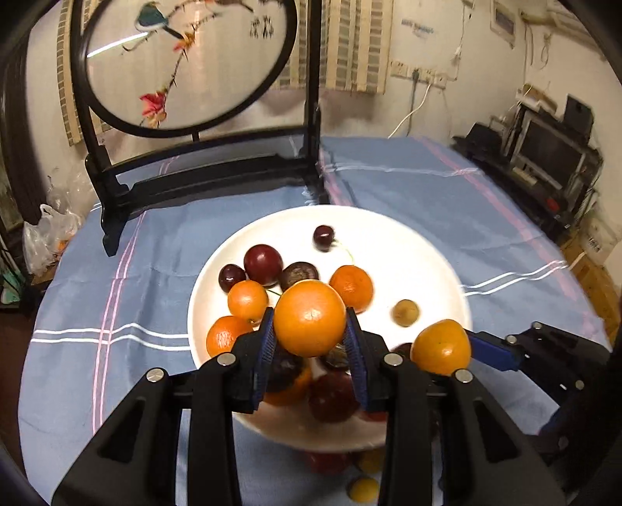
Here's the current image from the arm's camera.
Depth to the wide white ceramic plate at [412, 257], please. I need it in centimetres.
It's about 25.1 cm away.
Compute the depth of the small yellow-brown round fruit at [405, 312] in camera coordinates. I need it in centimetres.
It's 19.6 cm away.
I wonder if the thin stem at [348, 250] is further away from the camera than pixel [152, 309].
Yes
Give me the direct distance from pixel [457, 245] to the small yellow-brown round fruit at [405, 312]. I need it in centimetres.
About 17.6 cm, straight-line.
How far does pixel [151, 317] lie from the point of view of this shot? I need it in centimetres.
Roughly 20.1 cm from the viewpoint.
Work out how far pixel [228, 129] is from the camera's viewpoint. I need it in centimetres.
It's roughly 87.8 cm from the lens.
